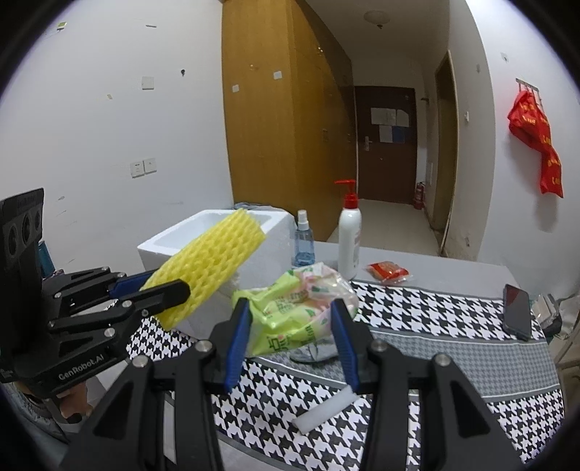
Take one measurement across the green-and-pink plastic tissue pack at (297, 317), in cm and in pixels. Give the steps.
Real size ≈ 4.3 cm
Edge pixels: (282, 274), (307, 344)
Apparent size = sqrt((307 - 282)^2 + (344 - 274)^2) = 74 px
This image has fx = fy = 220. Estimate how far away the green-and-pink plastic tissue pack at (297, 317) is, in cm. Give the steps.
Distance = focal length * real size / apparent size = 220 * 4.3 / 74 = 12.8 cm
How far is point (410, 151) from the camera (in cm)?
306.4
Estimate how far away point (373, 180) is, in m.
3.57
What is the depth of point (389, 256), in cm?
51.6
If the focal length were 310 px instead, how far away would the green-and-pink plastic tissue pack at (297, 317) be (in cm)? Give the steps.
Distance = focal length * real size / apparent size = 310 * 4.3 / 74 = 18.0 cm
